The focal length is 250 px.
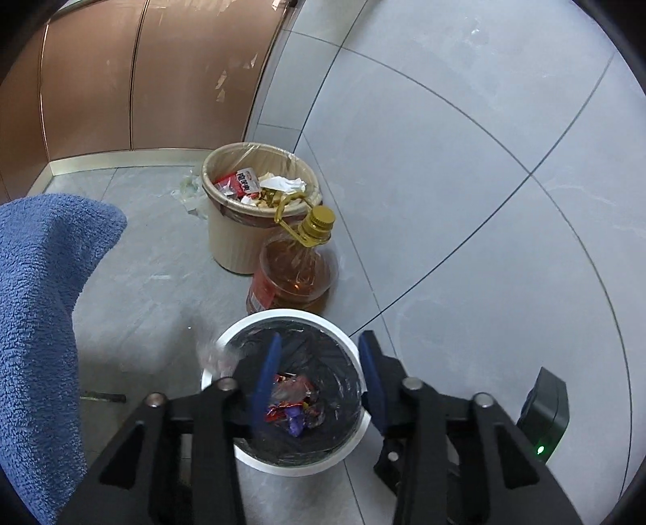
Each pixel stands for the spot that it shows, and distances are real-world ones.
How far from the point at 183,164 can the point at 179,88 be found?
0.324 meters

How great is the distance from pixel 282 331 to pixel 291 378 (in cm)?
12.9

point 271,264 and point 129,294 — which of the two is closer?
point 271,264

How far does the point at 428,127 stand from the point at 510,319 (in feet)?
0.869

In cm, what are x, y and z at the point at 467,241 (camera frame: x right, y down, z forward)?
(17.0, -3.4, 24.6)

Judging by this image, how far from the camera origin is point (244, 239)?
528mm

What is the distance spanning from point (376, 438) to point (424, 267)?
35.0cm

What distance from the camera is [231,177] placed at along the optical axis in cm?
52.8

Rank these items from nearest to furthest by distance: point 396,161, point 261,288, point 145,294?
point 396,161 < point 261,288 < point 145,294

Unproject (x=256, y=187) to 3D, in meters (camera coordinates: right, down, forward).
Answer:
(-0.146, -0.197, 0.545)

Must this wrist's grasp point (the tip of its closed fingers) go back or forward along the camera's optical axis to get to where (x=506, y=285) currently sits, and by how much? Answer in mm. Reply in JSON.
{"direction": "forward", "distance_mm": 71}

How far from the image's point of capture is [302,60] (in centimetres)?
47.7

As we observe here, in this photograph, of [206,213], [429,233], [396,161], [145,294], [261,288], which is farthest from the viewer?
[206,213]

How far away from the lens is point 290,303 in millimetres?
477

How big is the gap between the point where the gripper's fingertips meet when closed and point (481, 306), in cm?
20.5

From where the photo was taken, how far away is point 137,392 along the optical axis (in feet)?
1.298

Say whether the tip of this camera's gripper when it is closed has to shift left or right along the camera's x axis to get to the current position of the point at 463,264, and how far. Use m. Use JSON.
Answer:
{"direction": "right", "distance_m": 0.167}

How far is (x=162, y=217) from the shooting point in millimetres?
671

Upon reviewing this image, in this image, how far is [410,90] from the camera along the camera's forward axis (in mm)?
292

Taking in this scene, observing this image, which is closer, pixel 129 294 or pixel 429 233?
pixel 429 233

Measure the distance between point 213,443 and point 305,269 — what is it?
450 mm

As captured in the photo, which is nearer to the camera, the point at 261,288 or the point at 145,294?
the point at 261,288

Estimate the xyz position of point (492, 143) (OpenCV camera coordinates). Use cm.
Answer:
(19.2, -14.1, 19.7)

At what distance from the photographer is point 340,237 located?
502mm

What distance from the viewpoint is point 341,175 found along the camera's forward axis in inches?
19.34

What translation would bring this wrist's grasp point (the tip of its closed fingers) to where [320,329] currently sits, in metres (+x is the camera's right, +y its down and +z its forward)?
(0.002, 0.058, 0.256)

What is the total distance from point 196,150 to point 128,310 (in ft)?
2.084
